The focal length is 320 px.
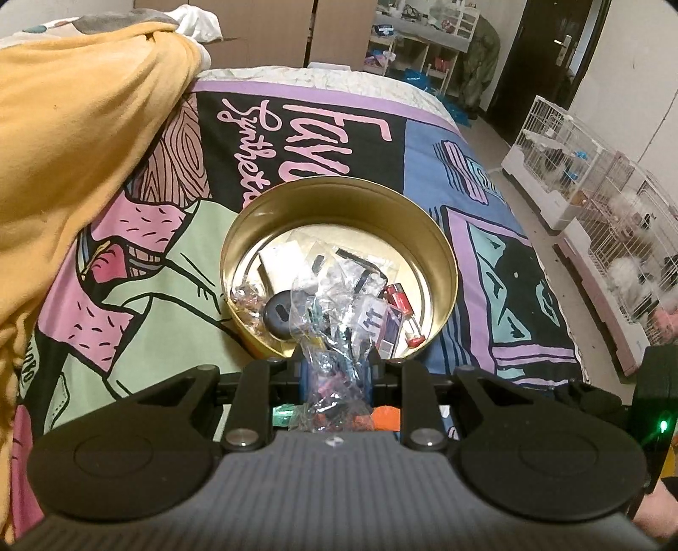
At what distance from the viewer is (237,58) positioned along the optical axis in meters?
1.645

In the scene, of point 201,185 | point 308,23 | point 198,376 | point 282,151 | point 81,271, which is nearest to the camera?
point 198,376

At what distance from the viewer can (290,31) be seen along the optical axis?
1559mm

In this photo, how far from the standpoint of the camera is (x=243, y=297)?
32.9cm

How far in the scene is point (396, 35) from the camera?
177.5 centimetres

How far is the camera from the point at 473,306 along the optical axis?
16.08 inches

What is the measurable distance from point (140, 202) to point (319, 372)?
1.530 ft

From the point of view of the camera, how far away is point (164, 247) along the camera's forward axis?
1.265 feet

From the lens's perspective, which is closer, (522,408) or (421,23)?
(522,408)

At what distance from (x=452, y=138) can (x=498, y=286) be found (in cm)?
45.0

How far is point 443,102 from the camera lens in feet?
7.580

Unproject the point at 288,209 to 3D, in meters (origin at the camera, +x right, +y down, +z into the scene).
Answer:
(-0.066, -0.087, 0.435)

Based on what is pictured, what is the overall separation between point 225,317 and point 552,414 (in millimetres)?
358

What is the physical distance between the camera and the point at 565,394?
212 millimetres

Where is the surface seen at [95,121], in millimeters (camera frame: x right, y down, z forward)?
(-349, -217, 321)

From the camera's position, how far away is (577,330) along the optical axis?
107.8 cm

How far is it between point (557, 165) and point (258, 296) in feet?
6.100

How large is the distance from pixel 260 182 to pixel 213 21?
84.7cm

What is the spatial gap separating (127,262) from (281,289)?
224mm

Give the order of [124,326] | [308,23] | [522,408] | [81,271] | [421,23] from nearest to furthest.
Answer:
[522,408] < [124,326] < [81,271] < [308,23] < [421,23]

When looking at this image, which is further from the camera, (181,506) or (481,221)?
(481,221)

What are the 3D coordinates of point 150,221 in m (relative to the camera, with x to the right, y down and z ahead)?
(-0.281, -0.076, 0.416)

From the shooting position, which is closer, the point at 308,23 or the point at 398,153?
the point at 398,153
